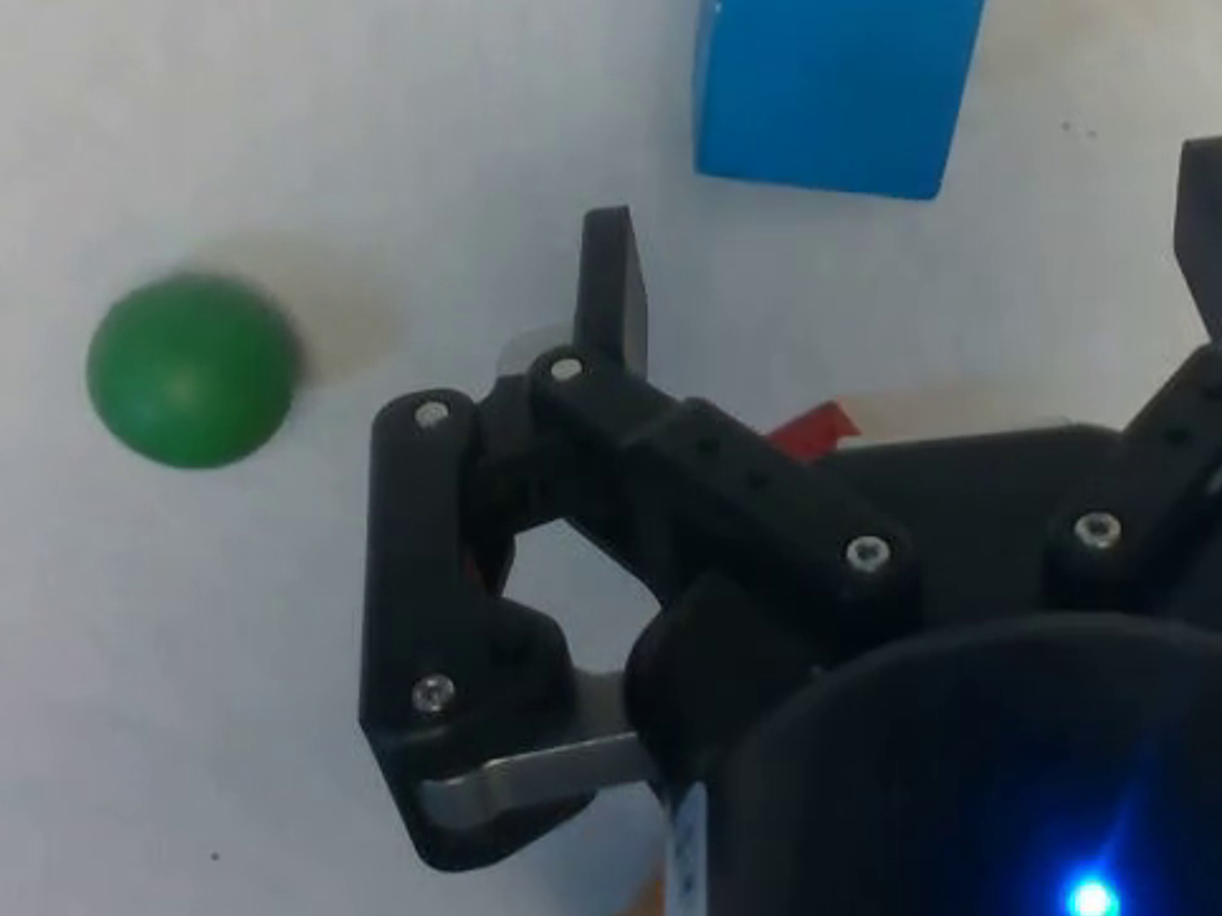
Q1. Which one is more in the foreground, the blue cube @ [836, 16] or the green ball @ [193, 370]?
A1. blue cube

